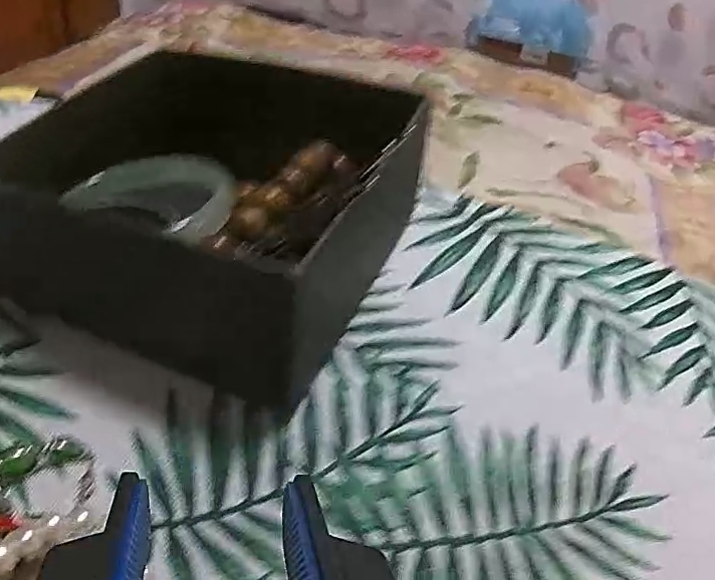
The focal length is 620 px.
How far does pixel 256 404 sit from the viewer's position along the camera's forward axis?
18.2 centimetres

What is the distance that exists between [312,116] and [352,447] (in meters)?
0.142

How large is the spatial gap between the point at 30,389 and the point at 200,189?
0.325 ft

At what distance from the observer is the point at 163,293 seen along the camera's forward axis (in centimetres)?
16.6

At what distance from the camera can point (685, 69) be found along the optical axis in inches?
66.86

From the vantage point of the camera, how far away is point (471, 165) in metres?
0.941

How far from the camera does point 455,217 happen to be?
27.4 cm

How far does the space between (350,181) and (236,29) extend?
47.47 inches

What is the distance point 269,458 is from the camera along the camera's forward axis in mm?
170

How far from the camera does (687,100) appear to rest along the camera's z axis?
1.746 meters

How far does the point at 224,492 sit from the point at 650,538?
129 millimetres

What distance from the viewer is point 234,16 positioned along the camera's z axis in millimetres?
1334

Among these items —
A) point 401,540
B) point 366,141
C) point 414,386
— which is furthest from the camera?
point 366,141

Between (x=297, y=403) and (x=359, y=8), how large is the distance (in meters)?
2.041

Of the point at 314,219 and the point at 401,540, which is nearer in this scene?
the point at 401,540

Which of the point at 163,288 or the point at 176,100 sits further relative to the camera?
the point at 176,100

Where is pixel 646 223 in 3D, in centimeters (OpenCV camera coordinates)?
(45.2, -10.8, 88.3)

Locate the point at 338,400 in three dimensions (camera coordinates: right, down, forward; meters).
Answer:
(-0.005, 0.034, 0.189)

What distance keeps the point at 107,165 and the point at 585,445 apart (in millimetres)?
216

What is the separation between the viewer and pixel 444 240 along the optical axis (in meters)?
0.260

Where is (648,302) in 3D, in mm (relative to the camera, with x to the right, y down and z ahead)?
(126, 3, 245)

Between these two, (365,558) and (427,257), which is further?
(427,257)

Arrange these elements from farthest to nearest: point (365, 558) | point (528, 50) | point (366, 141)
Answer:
point (528, 50) > point (366, 141) > point (365, 558)
